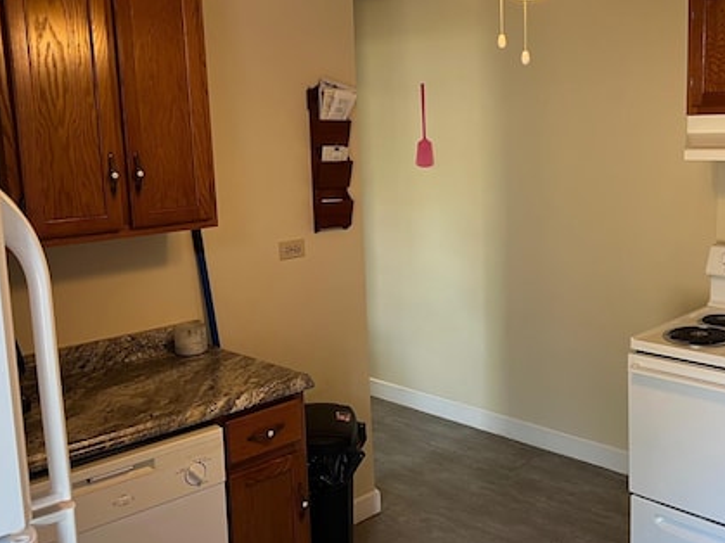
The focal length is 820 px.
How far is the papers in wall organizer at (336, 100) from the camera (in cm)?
329.5
